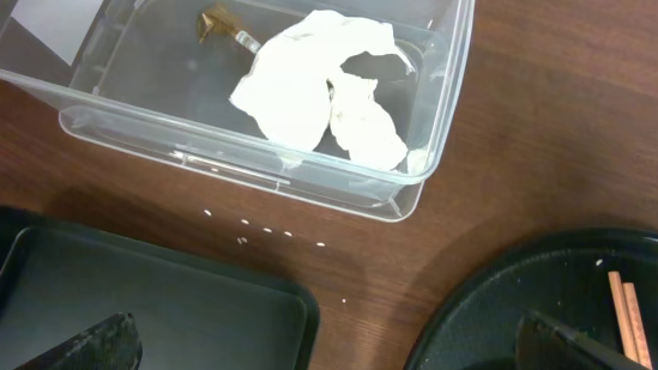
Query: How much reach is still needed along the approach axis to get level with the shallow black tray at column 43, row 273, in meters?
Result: about 0.183 m
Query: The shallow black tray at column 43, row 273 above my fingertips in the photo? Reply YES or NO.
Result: YES
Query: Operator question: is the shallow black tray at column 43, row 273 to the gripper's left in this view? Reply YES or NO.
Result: YES
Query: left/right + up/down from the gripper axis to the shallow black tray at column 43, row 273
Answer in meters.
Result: left by 0.234 m and down by 0.124 m
